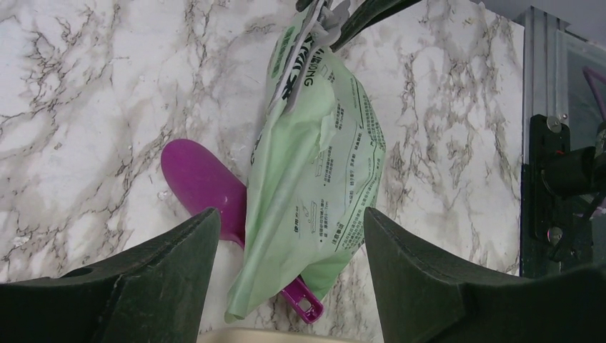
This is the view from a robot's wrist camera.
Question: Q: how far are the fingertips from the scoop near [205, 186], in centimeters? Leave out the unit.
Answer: 17.2

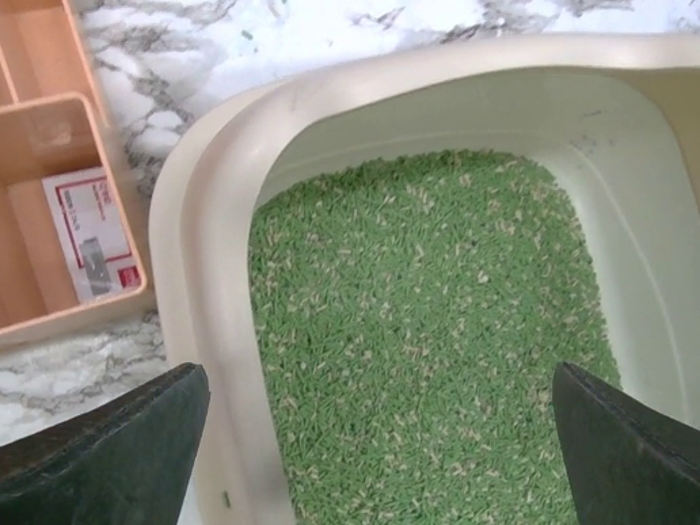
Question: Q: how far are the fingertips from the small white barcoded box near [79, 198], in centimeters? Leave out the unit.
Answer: 22.9

